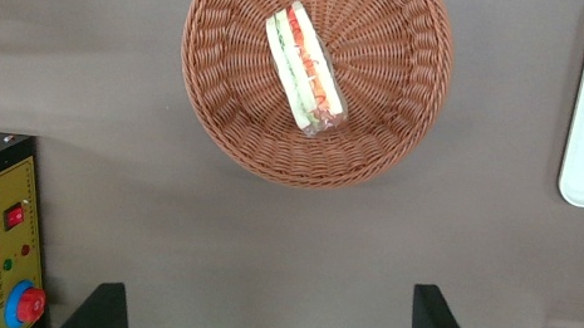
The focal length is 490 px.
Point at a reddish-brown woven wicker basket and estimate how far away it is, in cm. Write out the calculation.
Position in the image: (388, 54)
Endpoints: (182, 52), (451, 52)
Size in the image = 451 − 182 = 269 px
True size ≈ 29.2 cm
Depth = focal length × true size / size in the image = 490 × 29.2 / 269 = 53.2 cm
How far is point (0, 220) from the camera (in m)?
0.562
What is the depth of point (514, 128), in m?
0.598
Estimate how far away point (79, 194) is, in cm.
64.3
